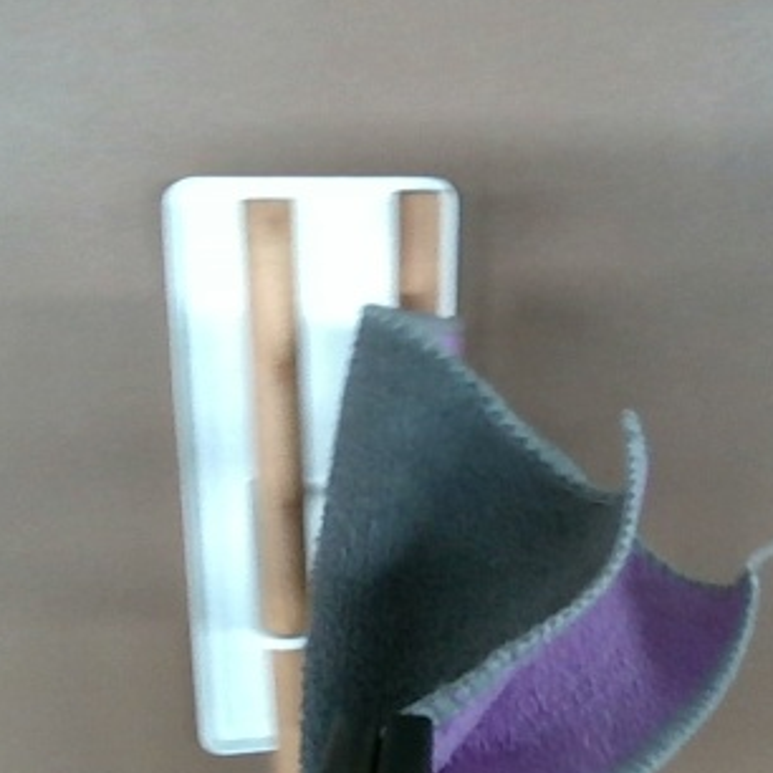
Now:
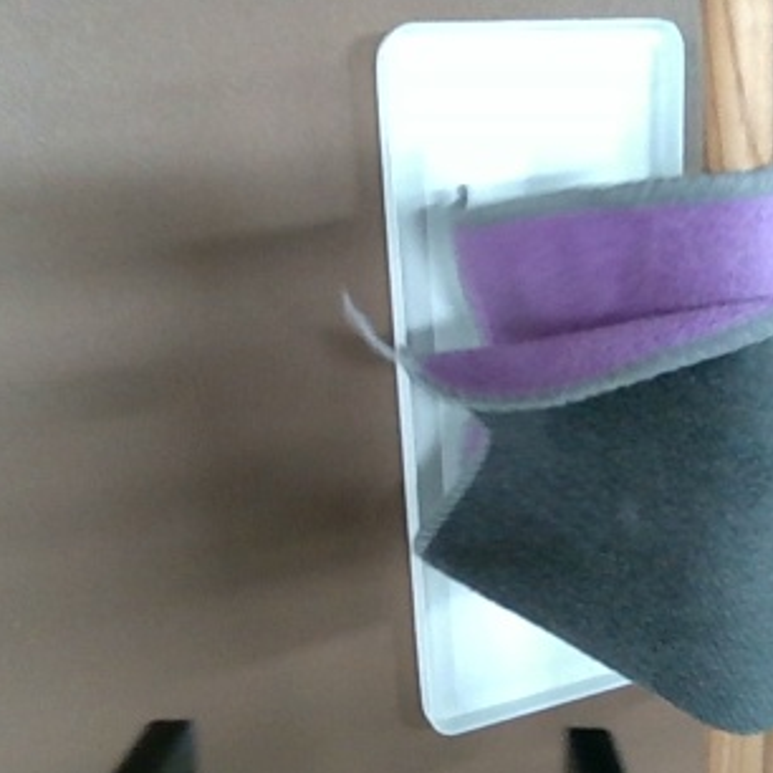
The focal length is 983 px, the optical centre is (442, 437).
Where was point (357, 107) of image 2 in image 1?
[151, 234]
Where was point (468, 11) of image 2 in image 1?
[253, 160]
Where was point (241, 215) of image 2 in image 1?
[49, 314]
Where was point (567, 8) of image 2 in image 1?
[348, 159]
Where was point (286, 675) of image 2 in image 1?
[80, 679]
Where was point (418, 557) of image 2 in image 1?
[189, 601]
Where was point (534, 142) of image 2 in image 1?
[308, 271]
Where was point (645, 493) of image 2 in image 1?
moved
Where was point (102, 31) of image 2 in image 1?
out of view
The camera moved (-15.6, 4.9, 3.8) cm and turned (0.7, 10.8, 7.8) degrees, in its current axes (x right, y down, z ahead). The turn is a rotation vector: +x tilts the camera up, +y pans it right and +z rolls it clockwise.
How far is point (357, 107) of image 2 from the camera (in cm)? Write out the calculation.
In image 1: (151, 234)
Lens distortion: small
Without the rotation = (151, 234) rotated by (-0.7, -10.8, -7.8) degrees = (-91, 288)
Disparity in x = -91 − 357 = -448 px
Pixels from centre = -91 − 442 = -533 px
Depth = (focal length × move right − pixels from centre × move ahead) / disparity = (983 × (-15.6) − (-533) × 3.8) / (-448) = (-15334.8 − (-2025.4)) / (-448) = -13309.4 / (-448) = 29.7 cm
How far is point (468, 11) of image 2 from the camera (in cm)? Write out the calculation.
In image 1: (253, 160)
Lens distortion: small
Without the rotation = (253, 160) rotated by (-0.7, -10.8, -7.8) degrees = (14, 199)
Disparity in x = 14 − 468 = -454 px
Pixels from centre = 14 − 442 = -428 px
Depth = (focal length × move right − pixels from centre × move ahead) / disparity = (983 × (-15.6) − (-428) × 3.8) / (-454) = (-15334.8 − (-1626.4)) / (-454) = -13708.4 / (-454) = 30.2 cm
